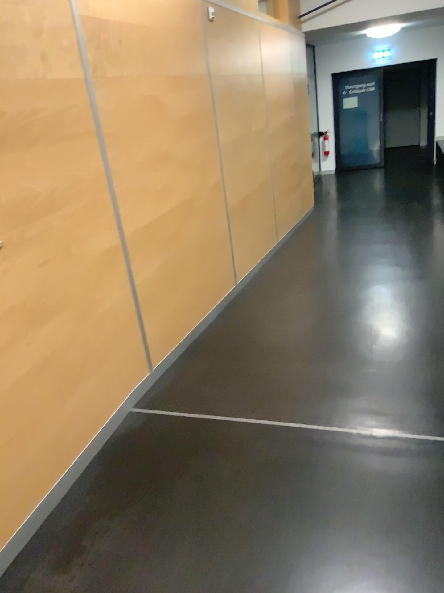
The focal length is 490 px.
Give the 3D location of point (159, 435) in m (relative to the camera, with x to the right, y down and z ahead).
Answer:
(-0.28, 0.67, 2.28)

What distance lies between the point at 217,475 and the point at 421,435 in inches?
33.8

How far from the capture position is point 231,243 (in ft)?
13.4

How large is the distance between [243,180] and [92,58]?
233cm

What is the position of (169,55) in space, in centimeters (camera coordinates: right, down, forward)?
(-31, -140, 293)

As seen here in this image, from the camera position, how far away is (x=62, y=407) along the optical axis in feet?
6.55

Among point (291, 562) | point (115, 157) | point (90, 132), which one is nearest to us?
point (291, 562)

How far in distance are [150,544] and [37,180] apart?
1.38 meters

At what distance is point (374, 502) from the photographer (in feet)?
5.72

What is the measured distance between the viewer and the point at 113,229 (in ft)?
7.77

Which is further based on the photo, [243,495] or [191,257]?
[191,257]

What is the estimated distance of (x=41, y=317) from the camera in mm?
1880

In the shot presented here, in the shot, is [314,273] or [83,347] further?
[314,273]

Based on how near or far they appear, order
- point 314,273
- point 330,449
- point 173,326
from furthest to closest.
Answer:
point 314,273
point 173,326
point 330,449

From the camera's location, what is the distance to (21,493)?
1.78m

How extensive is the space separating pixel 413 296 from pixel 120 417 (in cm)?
235

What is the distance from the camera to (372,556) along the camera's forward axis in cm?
155

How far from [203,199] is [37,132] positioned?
68.3 inches

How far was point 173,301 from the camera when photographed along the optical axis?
302cm

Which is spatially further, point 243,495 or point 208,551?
point 243,495

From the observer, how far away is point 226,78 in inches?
158

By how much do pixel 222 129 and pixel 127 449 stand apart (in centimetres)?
263

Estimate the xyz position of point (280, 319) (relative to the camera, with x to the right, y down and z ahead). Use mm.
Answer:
(413, 208, 3449)
